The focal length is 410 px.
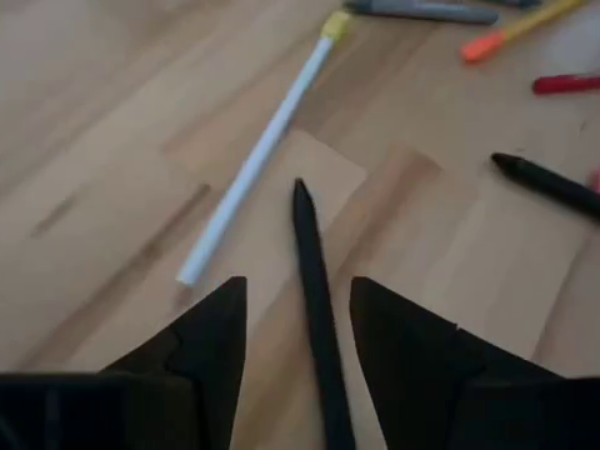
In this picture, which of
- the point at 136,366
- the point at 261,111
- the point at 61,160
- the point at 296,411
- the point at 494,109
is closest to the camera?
the point at 136,366

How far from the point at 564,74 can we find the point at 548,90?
21 mm

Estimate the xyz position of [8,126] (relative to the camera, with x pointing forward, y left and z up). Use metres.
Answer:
(0.171, 0.131, 0.044)

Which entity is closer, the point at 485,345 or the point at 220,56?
the point at 485,345

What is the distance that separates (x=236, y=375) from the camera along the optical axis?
88 mm

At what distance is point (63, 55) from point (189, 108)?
7.1cm

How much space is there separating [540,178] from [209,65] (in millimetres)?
166

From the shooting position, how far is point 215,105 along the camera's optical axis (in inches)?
7.56

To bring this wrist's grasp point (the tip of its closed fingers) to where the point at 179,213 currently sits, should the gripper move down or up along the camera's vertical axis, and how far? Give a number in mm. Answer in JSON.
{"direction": "up", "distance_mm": 25}

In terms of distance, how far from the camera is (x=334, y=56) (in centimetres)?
21.6

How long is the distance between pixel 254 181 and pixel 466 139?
0.108 metres

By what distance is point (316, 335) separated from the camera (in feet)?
0.494

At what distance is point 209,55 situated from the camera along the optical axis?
0.204 m

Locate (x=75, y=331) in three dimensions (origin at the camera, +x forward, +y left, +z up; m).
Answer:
(0.141, 0.082, -0.039)

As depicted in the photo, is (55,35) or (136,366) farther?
(55,35)

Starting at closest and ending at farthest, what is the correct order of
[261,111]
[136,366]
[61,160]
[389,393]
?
[136,366], [389,393], [61,160], [261,111]

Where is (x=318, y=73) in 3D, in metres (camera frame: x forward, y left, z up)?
(0.209, -0.009, 0.078)

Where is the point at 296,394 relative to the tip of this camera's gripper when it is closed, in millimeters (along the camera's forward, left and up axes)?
(34, 3, -40)

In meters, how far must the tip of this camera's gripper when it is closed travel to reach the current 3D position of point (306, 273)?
0.049

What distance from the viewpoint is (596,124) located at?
0.727 feet

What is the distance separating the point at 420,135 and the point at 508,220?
0.183 ft

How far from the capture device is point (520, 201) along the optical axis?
194 mm

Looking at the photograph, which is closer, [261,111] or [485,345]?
[485,345]

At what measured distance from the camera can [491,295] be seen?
17.2 cm

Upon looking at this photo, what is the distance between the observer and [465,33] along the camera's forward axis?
9.38 inches

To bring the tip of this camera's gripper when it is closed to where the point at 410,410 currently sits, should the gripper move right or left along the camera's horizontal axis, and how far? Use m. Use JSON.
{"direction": "right", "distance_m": 0.019}

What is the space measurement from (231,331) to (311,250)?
0.278 feet
